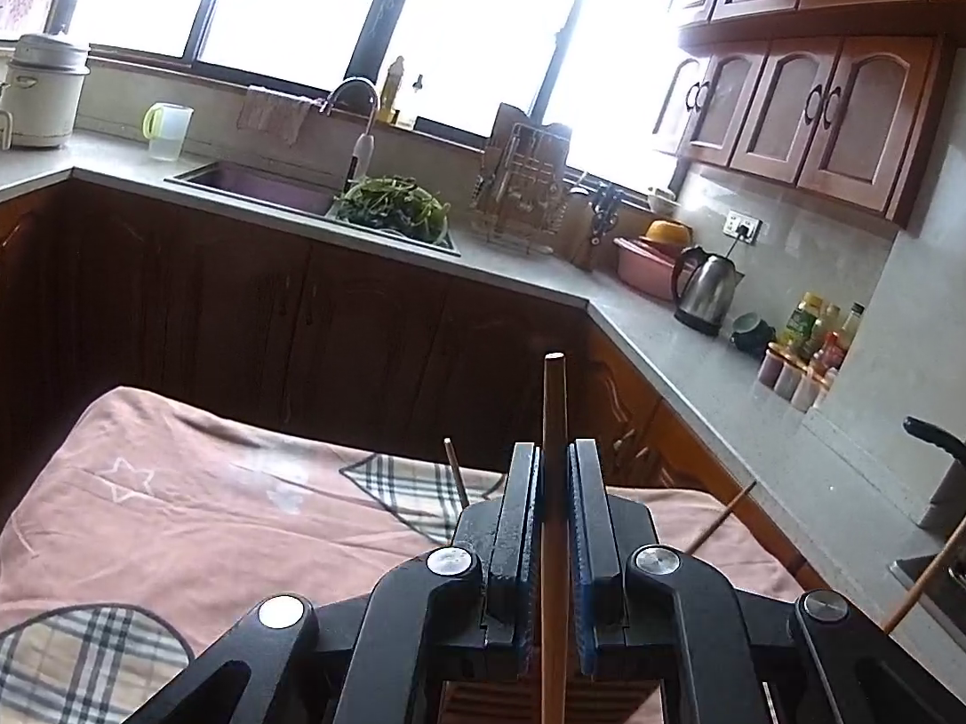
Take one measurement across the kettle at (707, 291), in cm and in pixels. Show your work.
Physical span ≈ 19.7 cm
Edge pixels: (671, 275), (731, 302)
Apparent span = sqrt((731 - 671)^2 + (302 - 275)^2) = 66 px
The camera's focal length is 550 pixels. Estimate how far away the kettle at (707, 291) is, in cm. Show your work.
Depth = focal length * physical span / apparent span = 550 * 19.7 / 66 = 164.2 cm
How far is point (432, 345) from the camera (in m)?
1.387
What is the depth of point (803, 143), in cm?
117.8
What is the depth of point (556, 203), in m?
1.743
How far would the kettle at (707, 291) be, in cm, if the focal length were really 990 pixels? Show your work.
Depth = focal length * physical span / apparent span = 990 * 19.7 / 66 = 295.5 cm
